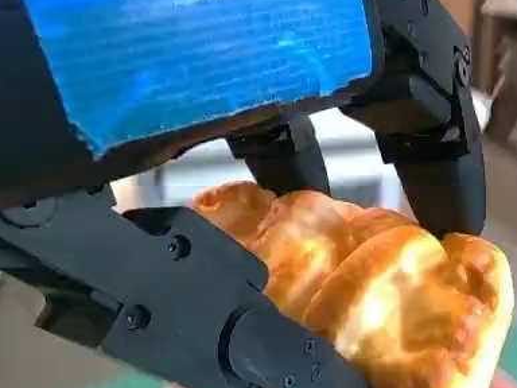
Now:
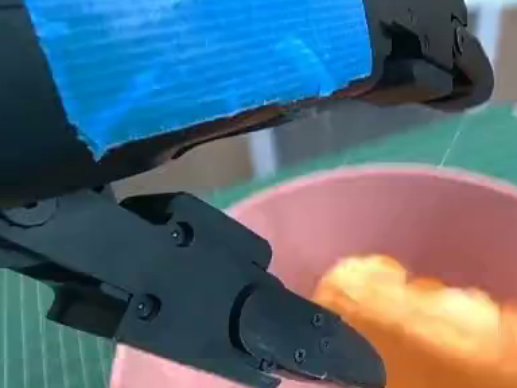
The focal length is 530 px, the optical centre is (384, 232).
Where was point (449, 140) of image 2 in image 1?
hidden
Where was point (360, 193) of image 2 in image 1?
hidden
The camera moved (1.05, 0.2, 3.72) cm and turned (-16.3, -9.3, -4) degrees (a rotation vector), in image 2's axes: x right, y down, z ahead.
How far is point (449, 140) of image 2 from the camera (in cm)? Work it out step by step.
In image 1: hidden, so can't triangulate
Estimated depth ≈ 46.0 cm
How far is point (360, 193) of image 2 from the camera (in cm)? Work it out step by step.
In image 1: hidden, so can't triangulate
Estimated depth ≈ 25.9 cm
